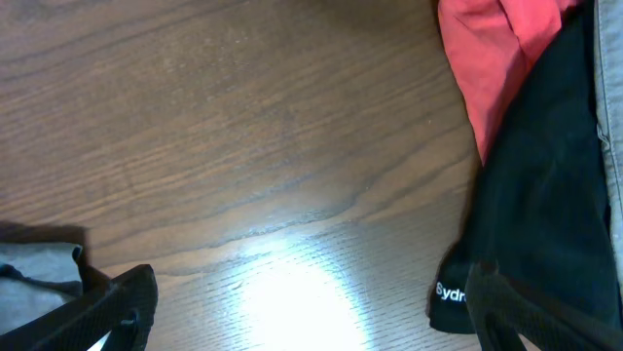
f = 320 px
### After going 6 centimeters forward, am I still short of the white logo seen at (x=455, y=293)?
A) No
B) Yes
B

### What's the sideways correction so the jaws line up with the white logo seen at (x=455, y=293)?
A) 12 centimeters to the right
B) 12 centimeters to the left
A

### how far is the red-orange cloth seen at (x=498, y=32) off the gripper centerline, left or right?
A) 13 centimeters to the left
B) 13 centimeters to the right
B

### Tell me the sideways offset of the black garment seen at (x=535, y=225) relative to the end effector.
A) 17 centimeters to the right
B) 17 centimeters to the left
A

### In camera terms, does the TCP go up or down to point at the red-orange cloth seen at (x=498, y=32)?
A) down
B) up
B

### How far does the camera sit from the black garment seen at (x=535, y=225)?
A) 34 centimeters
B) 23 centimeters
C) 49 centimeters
B

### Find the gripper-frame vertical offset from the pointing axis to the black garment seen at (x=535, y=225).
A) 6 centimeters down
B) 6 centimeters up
A

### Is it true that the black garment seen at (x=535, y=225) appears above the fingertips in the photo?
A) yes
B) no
A

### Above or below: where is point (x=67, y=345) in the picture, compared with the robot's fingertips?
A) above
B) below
B

